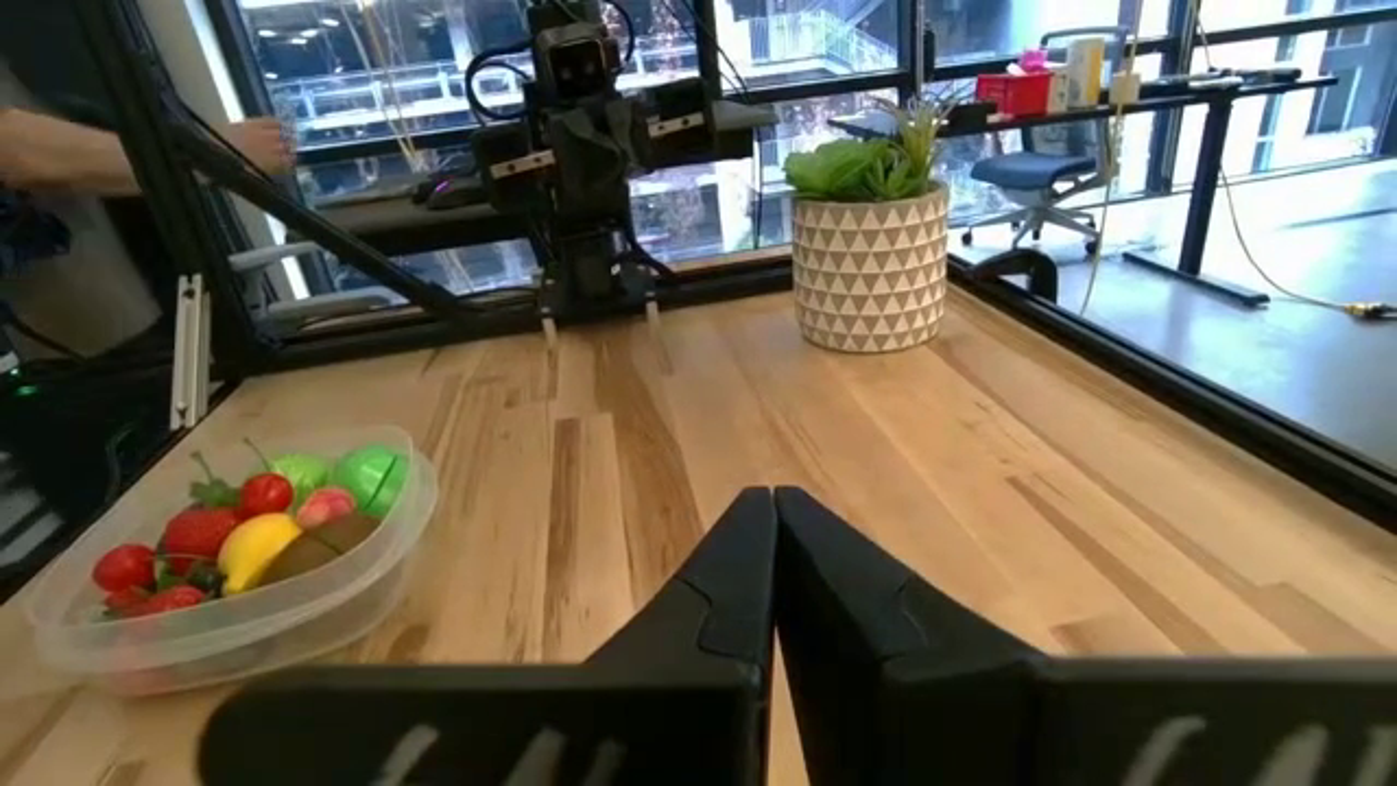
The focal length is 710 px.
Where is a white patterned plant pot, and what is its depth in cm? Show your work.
Position in the image: (869, 247)
Opposite edges: (793, 269), (946, 269)
Span in the image = 946 − 793 = 153 px
Actual span ≈ 12.8 cm
Depth = focal length × actual span ÷ span in the image = 710 × 12.8 ÷ 153 = 59.4 cm
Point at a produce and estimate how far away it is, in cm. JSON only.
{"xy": [265, 533], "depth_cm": 35.4}
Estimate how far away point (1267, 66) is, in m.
3.432
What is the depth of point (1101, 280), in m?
3.367
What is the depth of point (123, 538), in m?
0.380
